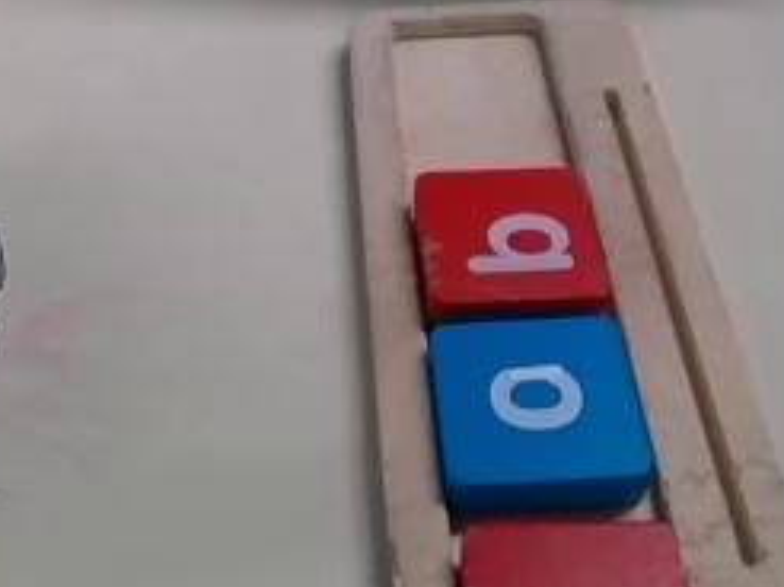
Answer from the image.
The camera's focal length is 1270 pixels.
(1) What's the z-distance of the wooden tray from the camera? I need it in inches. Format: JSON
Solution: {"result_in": 10.4}
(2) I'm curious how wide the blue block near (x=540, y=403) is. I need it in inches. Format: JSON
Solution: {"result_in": 1.3}
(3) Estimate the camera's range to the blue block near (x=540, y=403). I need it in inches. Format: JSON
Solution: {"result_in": 7.7}
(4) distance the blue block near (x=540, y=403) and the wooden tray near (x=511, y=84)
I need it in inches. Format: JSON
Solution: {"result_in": 3.4}
